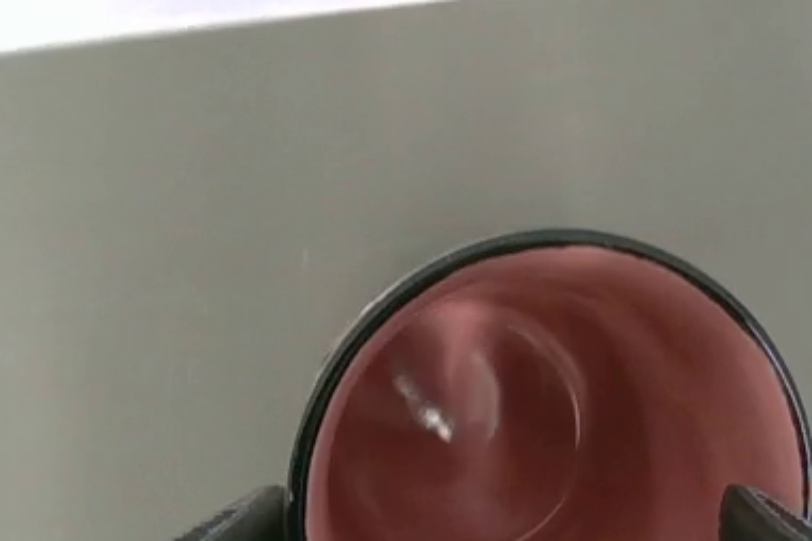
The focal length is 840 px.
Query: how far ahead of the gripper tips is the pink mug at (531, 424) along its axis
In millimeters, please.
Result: 61 mm forward.
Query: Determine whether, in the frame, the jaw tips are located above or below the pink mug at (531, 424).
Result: Below.
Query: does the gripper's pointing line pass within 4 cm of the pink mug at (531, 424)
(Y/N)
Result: N
